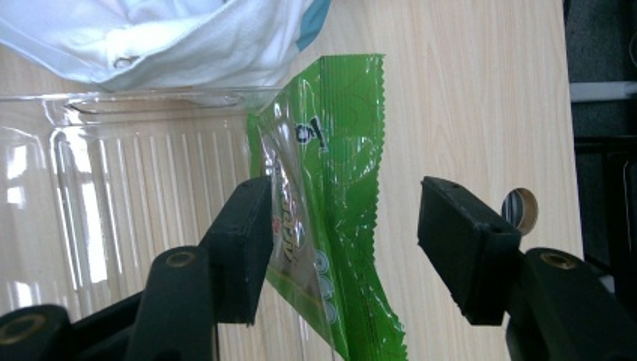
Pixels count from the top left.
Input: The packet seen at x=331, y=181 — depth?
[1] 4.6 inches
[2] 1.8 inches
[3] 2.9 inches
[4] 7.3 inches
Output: 1
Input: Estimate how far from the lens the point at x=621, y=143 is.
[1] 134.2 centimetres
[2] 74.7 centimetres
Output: 2
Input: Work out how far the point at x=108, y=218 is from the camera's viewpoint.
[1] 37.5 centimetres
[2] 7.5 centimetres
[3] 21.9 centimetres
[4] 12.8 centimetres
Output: 3
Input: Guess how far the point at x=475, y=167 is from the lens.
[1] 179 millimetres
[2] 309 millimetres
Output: 2
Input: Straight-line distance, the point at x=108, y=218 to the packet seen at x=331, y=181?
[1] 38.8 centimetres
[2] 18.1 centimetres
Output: 2
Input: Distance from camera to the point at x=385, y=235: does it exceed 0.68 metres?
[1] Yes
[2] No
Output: 2
